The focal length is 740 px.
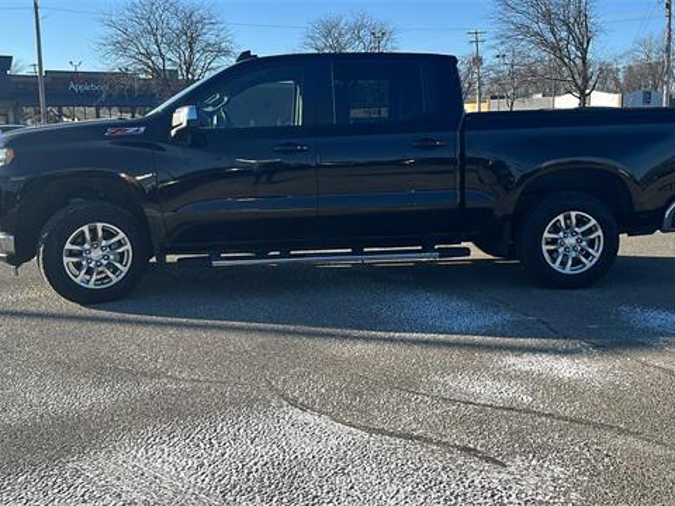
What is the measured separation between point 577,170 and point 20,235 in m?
4.68

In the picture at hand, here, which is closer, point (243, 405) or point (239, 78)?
point (243, 405)

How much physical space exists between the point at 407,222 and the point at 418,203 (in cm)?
20

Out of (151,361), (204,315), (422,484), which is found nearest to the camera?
(422,484)

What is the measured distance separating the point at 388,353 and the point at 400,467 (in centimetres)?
157

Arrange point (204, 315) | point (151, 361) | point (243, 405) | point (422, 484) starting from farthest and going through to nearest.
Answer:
1. point (204, 315)
2. point (151, 361)
3. point (243, 405)
4. point (422, 484)

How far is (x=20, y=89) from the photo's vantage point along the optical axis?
54.5 metres

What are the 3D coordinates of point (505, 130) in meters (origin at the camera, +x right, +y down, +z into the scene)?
(1.41, -1.03, 6.15)

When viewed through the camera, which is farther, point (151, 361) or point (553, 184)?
point (553, 184)

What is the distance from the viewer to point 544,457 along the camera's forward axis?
10.8ft

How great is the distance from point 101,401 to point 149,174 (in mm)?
2375

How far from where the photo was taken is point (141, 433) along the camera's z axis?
366cm

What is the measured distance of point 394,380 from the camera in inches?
169

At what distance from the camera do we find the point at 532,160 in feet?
20.2

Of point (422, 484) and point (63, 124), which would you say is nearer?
point (422, 484)

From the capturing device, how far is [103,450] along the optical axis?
11.4 ft

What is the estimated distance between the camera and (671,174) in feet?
20.8

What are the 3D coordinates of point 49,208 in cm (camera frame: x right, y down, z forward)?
(-238, -37, 621)

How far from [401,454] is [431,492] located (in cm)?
36

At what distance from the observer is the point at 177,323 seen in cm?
557

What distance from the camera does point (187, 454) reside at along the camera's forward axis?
342 cm

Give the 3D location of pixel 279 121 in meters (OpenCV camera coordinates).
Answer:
(-0.48, -1.08, 6.08)

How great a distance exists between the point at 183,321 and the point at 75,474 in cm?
244
